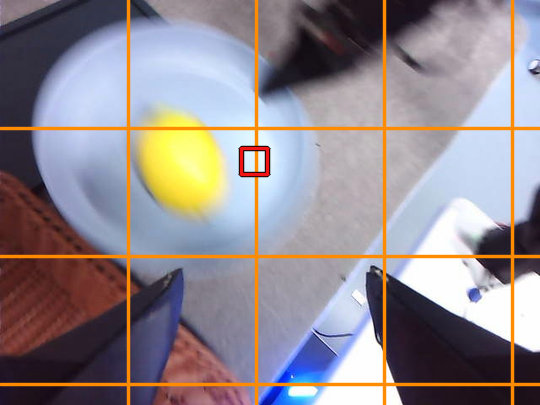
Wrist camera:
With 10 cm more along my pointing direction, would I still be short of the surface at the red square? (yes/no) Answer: Yes.
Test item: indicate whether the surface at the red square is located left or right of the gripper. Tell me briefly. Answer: Left!
